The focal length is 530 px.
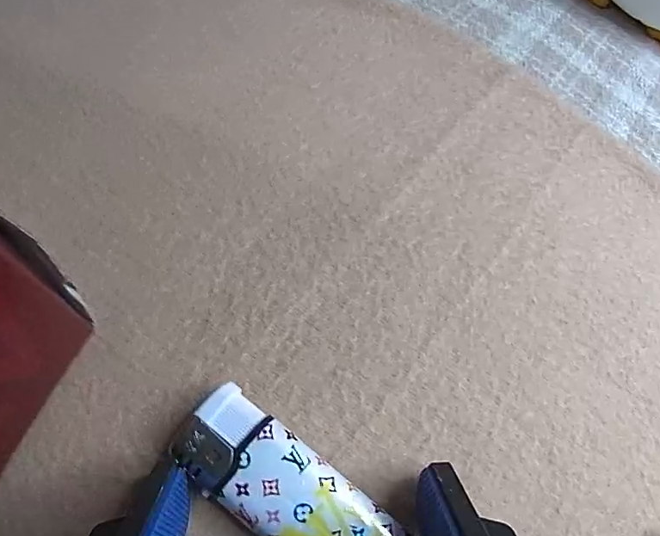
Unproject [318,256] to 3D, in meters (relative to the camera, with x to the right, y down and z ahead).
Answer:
(-0.003, -0.003, 0.144)

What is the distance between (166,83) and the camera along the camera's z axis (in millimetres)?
168

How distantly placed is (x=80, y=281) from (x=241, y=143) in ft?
0.207

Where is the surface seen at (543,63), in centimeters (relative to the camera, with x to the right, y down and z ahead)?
(8.2, -8.1, 18.4)

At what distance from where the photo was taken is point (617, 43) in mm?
194

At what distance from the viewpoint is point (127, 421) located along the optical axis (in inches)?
4.87

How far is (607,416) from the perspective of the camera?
130mm

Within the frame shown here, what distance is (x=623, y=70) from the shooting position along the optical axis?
0.614ft

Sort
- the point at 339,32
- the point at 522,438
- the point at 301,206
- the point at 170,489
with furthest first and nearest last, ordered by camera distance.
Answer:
the point at 339,32 → the point at 301,206 → the point at 522,438 → the point at 170,489

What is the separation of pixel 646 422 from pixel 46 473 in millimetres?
167

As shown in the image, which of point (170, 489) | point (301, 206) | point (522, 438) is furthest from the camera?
point (301, 206)

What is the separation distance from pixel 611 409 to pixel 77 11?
0.791ft

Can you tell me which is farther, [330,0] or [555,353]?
[330,0]

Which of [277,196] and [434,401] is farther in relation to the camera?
[277,196]

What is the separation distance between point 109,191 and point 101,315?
4.0cm

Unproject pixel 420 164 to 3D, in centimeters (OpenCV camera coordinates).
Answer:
(2.7, -3.2, 15.8)

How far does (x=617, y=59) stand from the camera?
7.44 inches

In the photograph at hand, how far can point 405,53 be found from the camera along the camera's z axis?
17.7 centimetres

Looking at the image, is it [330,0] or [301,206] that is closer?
[301,206]

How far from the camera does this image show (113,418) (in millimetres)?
124

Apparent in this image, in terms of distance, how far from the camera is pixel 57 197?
0.149 metres

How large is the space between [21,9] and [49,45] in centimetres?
4.0
